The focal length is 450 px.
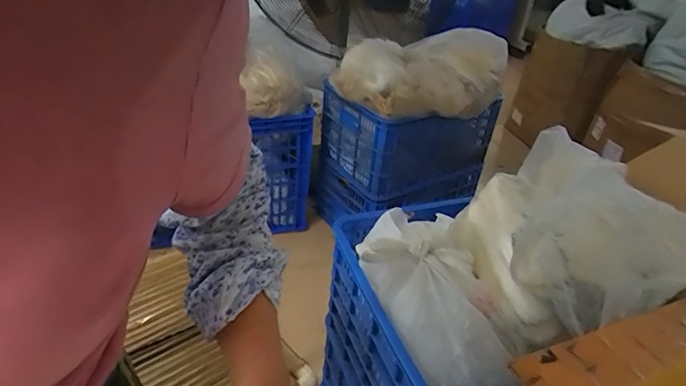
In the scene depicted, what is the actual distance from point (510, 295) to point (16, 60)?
28.53 inches

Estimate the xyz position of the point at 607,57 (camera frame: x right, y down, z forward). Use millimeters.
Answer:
(1312, -673, 2230)

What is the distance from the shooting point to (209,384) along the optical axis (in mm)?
649

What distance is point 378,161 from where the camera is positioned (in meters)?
1.457

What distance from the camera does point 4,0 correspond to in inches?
5.71

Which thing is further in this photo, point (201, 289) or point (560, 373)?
point (560, 373)

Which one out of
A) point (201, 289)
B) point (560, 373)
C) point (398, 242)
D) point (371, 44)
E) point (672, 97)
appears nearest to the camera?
point (201, 289)

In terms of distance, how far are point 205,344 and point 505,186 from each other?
58.6cm

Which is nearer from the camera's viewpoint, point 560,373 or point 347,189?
point 560,373

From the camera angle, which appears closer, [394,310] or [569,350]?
[569,350]

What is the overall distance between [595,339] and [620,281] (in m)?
0.168

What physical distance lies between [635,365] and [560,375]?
9.0cm

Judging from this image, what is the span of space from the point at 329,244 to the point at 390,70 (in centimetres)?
78.9

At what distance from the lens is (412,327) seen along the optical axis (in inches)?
29.51

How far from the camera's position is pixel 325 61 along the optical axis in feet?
5.977

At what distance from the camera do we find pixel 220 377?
65.3cm

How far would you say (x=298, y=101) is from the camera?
1.473m

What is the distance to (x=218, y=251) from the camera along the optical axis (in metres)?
0.348

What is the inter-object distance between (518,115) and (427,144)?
1.263 meters

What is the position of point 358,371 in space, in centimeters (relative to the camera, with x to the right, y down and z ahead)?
(3.1, 36.3, 91.6)

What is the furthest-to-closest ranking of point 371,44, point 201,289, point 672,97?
point 672,97 > point 371,44 > point 201,289

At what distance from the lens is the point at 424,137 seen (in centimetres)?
145.5

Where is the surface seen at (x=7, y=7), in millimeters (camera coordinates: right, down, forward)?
(-109, -60, 146)
